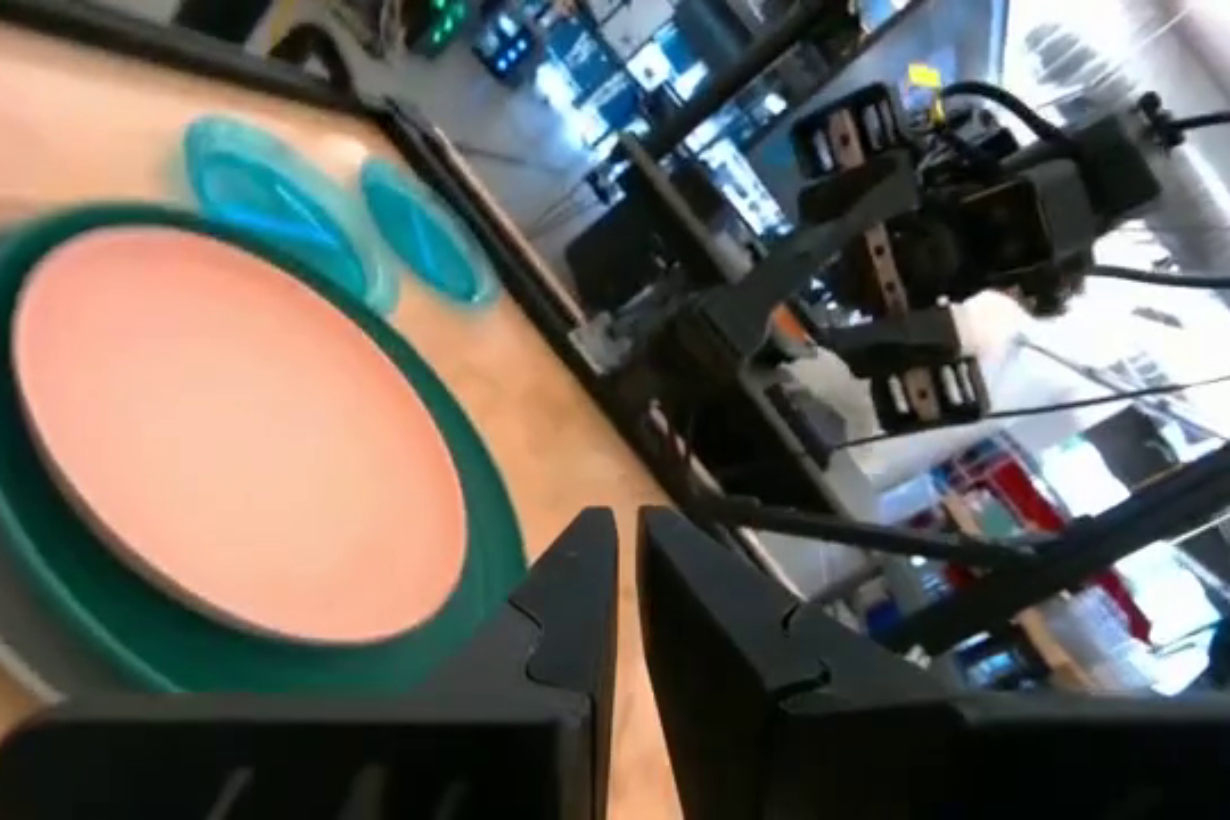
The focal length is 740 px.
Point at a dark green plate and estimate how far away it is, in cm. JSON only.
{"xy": [176, 652], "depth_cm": 22.1}
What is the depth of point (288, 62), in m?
0.597
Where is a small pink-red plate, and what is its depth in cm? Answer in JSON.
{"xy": [238, 436], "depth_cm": 30.4}
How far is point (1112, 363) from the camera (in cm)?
397.2
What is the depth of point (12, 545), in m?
0.204
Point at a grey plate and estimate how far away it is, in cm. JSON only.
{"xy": [46, 657], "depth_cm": 20.1}
